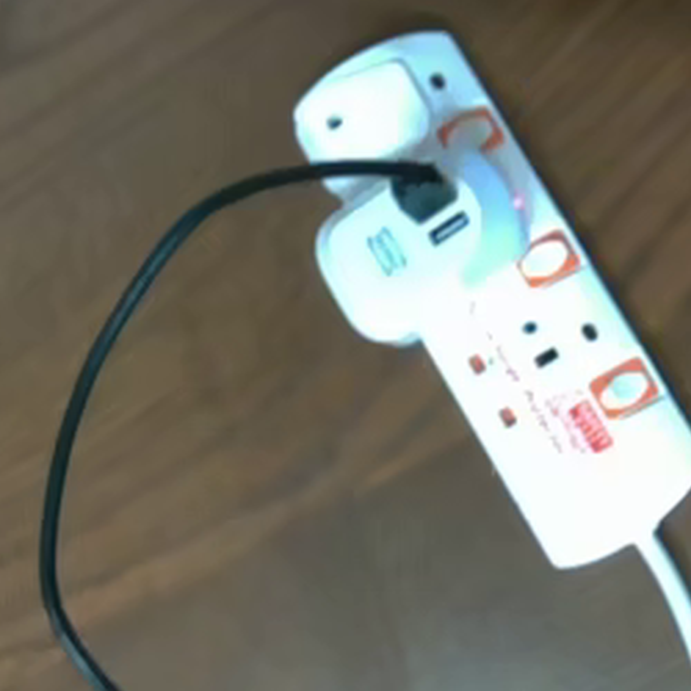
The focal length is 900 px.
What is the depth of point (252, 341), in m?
0.378
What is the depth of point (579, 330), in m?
0.316
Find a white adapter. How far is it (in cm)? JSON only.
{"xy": [454, 266], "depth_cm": 29.3}
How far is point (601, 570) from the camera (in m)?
0.342
